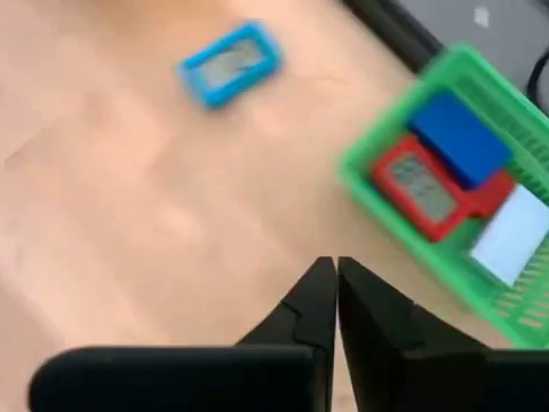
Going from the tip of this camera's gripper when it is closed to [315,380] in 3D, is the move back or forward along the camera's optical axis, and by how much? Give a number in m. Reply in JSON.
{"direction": "back", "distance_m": 0.073}

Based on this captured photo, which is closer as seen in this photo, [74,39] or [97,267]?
[97,267]

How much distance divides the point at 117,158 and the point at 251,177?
9.0 centimetres

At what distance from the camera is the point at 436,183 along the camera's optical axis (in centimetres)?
22.6

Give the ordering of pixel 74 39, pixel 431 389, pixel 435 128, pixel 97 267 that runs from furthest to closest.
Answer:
pixel 74 39
pixel 97 267
pixel 435 128
pixel 431 389

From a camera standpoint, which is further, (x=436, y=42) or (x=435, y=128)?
(x=436, y=42)

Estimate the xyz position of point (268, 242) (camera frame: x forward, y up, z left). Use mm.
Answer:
(252, -24, 4)

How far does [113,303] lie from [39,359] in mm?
53

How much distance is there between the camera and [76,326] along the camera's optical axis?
0.24 m

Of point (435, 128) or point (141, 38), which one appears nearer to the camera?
point (435, 128)

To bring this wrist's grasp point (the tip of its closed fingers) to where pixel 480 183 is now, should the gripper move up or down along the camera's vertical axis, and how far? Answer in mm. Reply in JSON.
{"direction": "up", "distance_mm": 33}

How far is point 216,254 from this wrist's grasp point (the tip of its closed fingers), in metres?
0.15

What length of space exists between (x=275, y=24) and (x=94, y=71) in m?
0.13

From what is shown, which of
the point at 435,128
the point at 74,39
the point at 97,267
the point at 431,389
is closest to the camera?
the point at 431,389

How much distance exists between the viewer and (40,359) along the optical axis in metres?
0.24

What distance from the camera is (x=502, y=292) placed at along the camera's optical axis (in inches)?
9.05

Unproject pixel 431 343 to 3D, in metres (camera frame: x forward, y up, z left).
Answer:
(0.057, -0.022, -0.025)

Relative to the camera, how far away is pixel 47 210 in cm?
25.1

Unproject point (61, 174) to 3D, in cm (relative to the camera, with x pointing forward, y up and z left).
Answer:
(25.4, 2.1, 14.0)

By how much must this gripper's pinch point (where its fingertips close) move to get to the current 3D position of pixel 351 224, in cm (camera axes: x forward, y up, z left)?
(14.7, 0.6, -3.5)

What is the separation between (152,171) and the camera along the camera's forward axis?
0.840 feet

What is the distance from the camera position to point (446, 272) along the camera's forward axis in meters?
0.20

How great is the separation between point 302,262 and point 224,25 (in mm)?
180

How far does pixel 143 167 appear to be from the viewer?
10.09 inches

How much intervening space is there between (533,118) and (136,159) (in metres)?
0.25

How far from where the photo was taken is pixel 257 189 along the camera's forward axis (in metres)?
0.26

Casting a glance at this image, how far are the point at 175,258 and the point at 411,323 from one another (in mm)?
205
